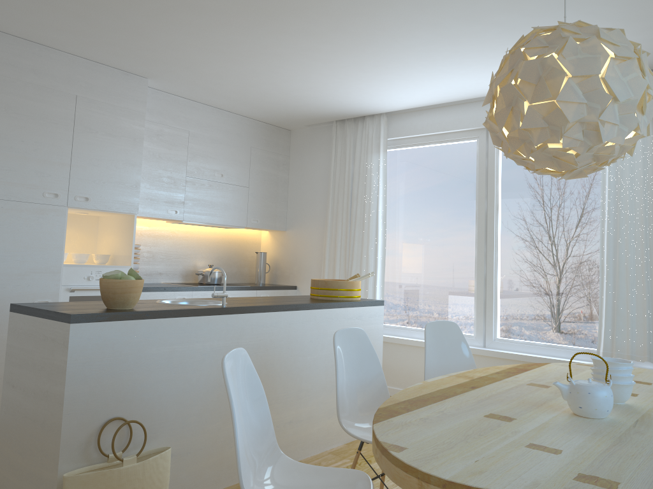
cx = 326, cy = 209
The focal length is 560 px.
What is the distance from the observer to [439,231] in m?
5.24

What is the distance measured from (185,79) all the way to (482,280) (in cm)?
307

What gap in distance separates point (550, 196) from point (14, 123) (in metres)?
4.10

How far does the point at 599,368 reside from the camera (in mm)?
2128

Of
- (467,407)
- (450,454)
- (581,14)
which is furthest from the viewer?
(581,14)

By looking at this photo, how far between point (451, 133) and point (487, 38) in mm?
1619

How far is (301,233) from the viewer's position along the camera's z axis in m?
6.18

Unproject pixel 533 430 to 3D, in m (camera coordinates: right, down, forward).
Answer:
(0.63, 0.67, 1.72)

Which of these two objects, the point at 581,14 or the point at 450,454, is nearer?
the point at 450,454

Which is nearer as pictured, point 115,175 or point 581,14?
point 581,14

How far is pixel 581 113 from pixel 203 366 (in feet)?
6.95

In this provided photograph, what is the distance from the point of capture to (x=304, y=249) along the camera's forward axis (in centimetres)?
613

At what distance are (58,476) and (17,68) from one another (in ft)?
9.38

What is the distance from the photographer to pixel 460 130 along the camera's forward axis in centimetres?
515

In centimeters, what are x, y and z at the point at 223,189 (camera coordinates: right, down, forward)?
(-103, -20, 564)

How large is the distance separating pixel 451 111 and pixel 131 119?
280 cm

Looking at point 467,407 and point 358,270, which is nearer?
point 467,407

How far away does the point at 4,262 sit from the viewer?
385cm

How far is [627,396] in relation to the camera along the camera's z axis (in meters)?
2.10

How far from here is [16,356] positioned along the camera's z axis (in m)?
2.65

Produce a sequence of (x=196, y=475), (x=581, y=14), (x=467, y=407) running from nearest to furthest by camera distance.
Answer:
(x=467, y=407)
(x=196, y=475)
(x=581, y=14)

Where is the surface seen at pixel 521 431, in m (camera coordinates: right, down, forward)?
(0.59, 0.67, 1.70)

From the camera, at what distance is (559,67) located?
2026 mm
